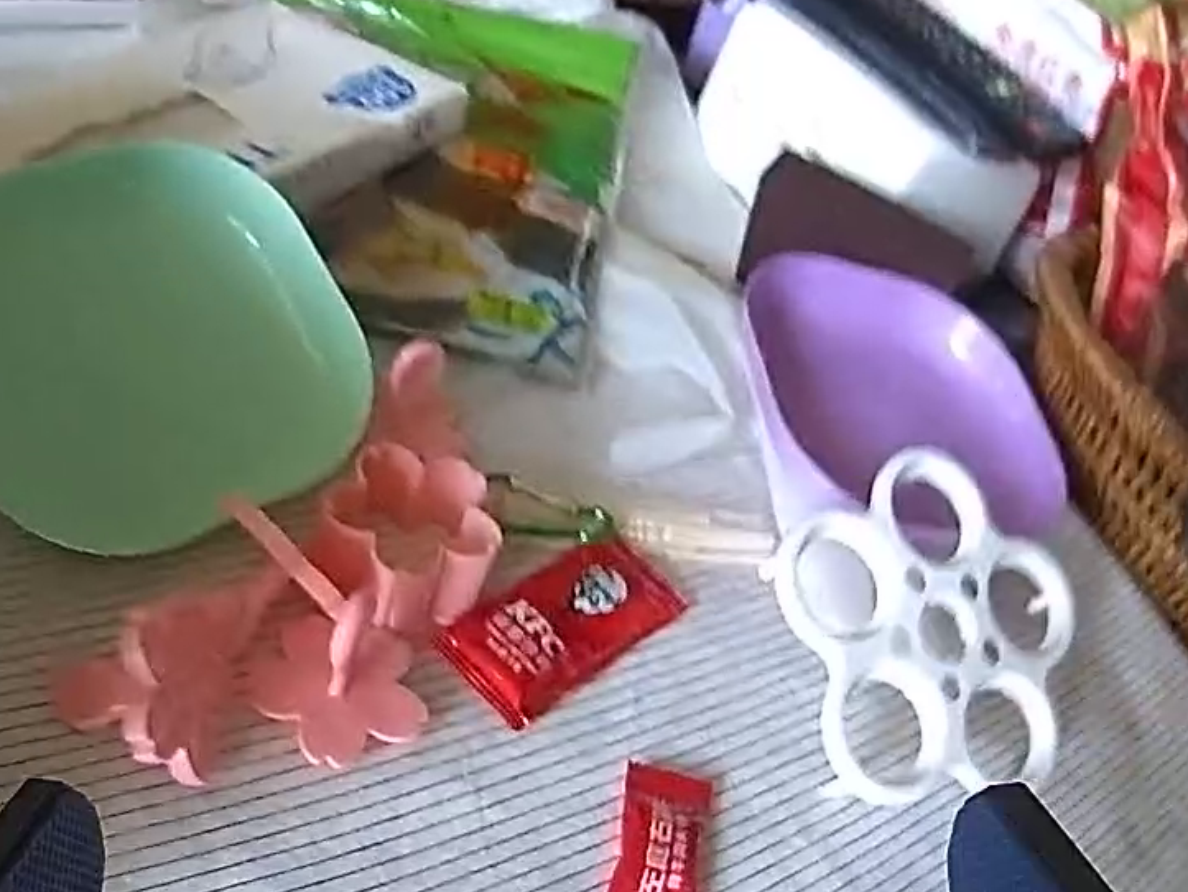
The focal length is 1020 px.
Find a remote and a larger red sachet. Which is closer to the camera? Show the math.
Remote: pixel (933, 61), depth ~ 44.7 cm
Larger red sachet: pixel (560, 632), depth ~ 28.7 cm
Depths: 28.7 < 44.7
Closer: larger red sachet
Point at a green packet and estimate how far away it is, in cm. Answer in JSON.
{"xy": [512, 142], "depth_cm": 45.8}
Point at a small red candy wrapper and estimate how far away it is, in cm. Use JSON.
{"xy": [658, 850], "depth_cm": 24.6}
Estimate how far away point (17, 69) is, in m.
0.420
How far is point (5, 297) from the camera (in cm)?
26.4
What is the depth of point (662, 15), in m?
1.209
